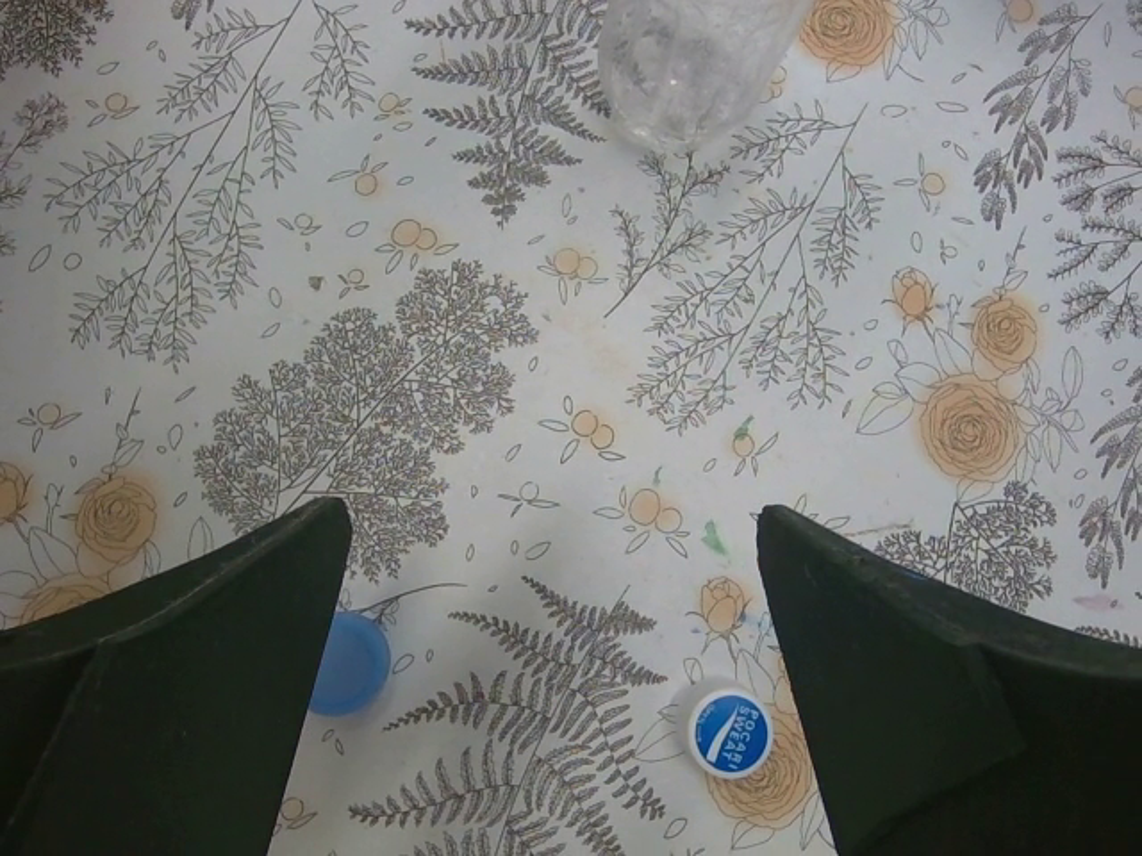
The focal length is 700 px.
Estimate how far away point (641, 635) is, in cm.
24.5
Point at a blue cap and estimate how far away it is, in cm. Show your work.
Pixel: (354, 660)
Edge pixels: (341, 714), (367, 619)
Apparent size = √((367 − 341)² + (714 − 619)²) = 98 px
Real size ≈ 3.1 cm
Distance from the camera = focal length × real size / apparent size = 700 × 3.1 / 98 = 22.1 cm
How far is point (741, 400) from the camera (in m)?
0.258
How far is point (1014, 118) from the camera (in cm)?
28.0
